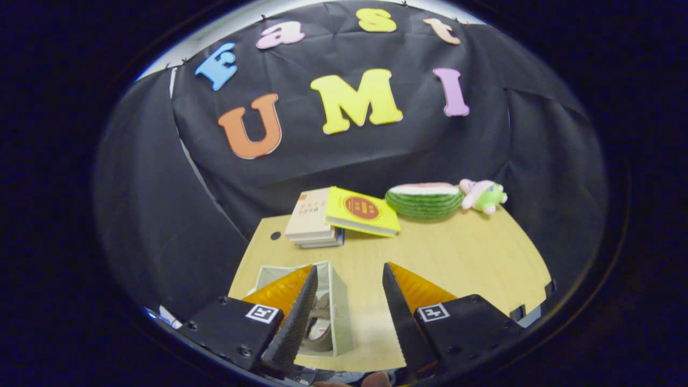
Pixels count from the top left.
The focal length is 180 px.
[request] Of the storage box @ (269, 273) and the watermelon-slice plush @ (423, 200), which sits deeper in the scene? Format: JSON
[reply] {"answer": "watermelon-slice plush"}
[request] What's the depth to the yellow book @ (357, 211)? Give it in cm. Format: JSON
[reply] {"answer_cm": 56.5}
